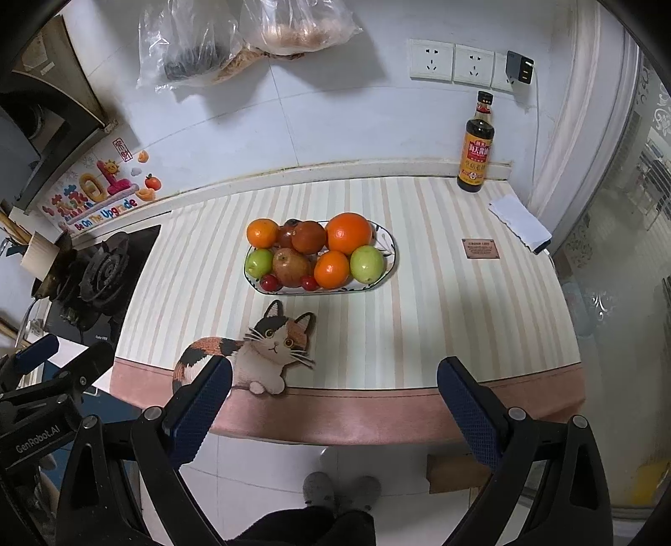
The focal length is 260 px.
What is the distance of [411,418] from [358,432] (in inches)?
3.09

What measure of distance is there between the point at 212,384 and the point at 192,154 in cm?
65.4

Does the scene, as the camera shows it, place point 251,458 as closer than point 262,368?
No

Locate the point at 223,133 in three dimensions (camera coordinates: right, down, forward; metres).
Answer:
(-0.255, -0.352, 0.490)

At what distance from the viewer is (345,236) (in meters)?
0.416

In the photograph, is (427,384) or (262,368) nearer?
(427,384)

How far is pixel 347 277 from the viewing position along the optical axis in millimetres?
412

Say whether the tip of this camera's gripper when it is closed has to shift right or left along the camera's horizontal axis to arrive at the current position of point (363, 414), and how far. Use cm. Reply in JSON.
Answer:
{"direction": "right", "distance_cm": 4.3}

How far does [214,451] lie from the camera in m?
1.001

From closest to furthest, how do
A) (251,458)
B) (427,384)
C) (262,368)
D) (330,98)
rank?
(427,384)
(262,368)
(330,98)
(251,458)

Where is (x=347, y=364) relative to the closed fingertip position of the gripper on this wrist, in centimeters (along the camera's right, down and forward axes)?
(2.1, 8.4, 25.4)

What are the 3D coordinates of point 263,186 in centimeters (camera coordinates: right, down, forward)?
(-18.0, -25.6, 62.6)

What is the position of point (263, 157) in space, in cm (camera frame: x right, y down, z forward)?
(-17.0, -31.1, 56.3)

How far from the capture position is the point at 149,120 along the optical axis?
0.415 meters

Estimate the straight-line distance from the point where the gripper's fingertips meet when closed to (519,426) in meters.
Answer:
0.093

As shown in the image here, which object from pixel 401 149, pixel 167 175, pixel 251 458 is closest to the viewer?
pixel 401 149

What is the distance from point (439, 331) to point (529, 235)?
314 millimetres

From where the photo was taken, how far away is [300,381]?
1.246 ft

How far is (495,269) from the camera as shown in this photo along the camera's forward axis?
0.423 meters

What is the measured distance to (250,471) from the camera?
0.938 m

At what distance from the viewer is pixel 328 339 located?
1.341ft

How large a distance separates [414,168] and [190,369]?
654 millimetres

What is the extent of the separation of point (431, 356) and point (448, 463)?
709 mm

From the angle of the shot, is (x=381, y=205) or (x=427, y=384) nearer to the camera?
(x=427, y=384)

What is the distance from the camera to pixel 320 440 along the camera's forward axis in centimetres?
33.1

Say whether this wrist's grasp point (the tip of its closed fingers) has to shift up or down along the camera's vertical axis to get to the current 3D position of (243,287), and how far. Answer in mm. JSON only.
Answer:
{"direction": "up", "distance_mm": 31}

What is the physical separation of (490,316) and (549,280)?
0.597 feet
